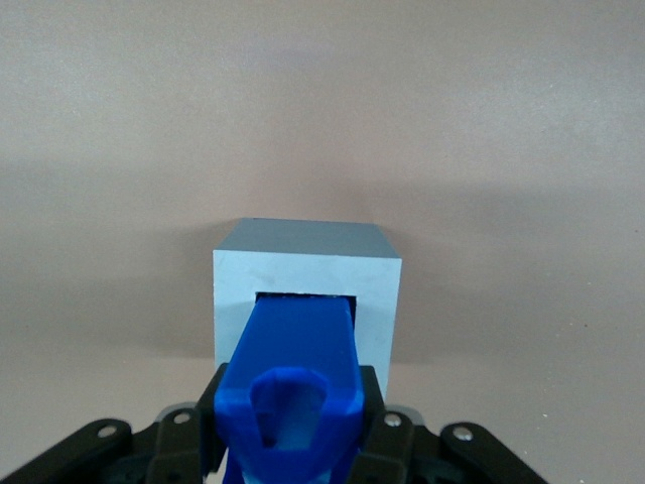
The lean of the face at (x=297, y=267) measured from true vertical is 89°.
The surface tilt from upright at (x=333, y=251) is 2°.
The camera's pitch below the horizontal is 75°.
